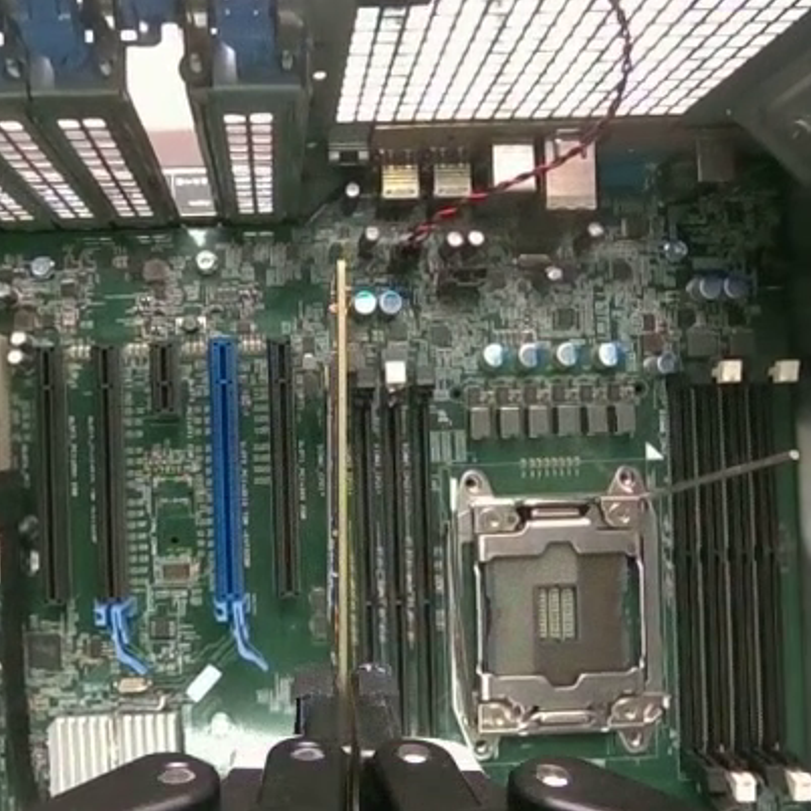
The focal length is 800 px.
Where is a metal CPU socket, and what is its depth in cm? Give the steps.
Pixel: (551, 608)
Endpoints: (548, 499), (564, 731)
Span in the image = √((564 − 548)² + (731 − 499)²) = 233 px
Real span ≈ 8.2 cm
Depth = focal length × real span ÷ span in the image = 800 × 8.2 ÷ 233 = 28.2 cm
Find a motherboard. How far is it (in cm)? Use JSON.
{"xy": [156, 517], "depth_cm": 28.2}
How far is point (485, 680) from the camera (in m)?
0.278
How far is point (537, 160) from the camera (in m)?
0.262
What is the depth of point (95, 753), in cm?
27.2
